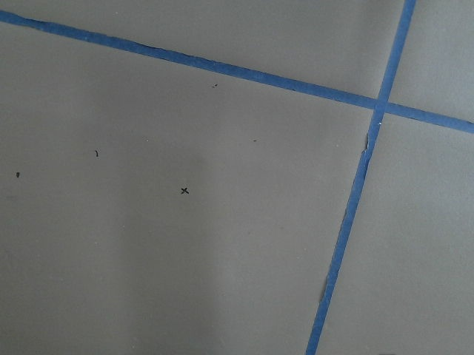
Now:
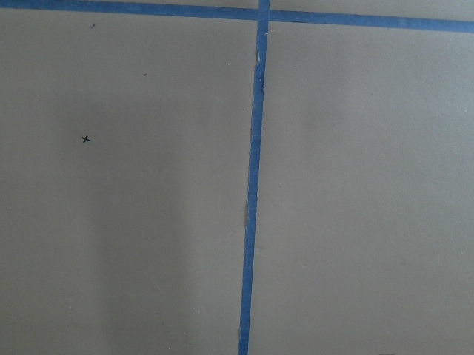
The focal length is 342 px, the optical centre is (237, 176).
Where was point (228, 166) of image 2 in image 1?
[316, 241]
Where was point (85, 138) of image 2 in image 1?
[184, 190]
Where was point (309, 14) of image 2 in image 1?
[424, 113]
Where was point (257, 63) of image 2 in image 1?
[365, 150]
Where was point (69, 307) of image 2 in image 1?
[133, 346]
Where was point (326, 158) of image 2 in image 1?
[412, 250]
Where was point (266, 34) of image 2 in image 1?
[379, 124]
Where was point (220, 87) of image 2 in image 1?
[324, 166]
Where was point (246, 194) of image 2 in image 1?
[327, 270]
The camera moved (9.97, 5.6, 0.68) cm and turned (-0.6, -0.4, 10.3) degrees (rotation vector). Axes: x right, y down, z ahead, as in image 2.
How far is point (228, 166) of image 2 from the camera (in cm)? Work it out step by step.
In image 1: (316, 241)
Lens distortion: small
Without the rotation = (316, 241) rotated by (0.6, 0.4, -10.3) degrees = (328, 222)
Parallax in x = 328 - 228 = 100 px
Pixels from centre = 328 - 237 = 91 px
Depth = (focal length · move right - pixels from centre · move ahead) / parallax = (342 · 9.97 - 91 · 0.68) / 100 = (3409.74 - 61.88) / 100 = 3347.86 / 100 = 33.5 cm
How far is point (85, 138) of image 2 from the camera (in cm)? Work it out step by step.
In image 1: (184, 190)
Lens distortion: small
Without the rotation = (184, 190) rotated by (0.6, 0.4, -10.3) degrees = (189, 195)
Parallax in x = 189 - 85 = 104 px
Pixels from centre = 189 - 237 = -48 px
Depth = (focal length · move right - pixels from centre · move ahead) / parallax = (342 · 9.97 - (-48) · 0.68) / 104 = (3409.74 - (-32.64)) / 104 = 3442.38 / 104 = 33.1 cm
